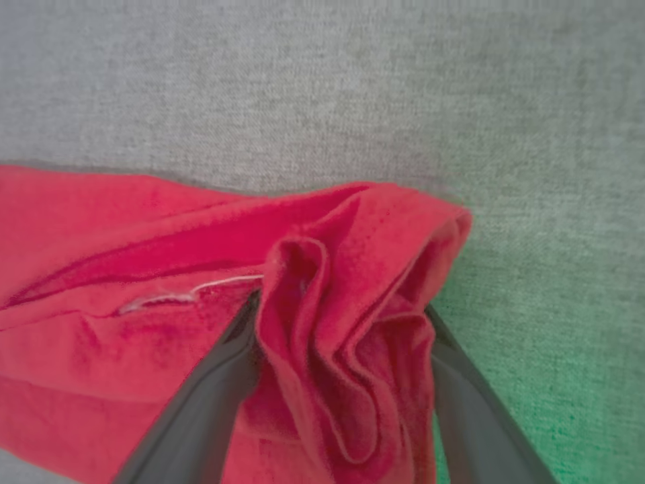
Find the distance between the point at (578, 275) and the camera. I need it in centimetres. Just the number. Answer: 7.8
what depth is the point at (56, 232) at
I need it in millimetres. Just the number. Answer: 122
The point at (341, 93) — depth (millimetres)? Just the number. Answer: 100
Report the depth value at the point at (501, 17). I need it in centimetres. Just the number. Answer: 8.8
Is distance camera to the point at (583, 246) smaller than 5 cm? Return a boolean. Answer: False
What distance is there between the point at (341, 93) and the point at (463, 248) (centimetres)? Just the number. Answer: 5.8
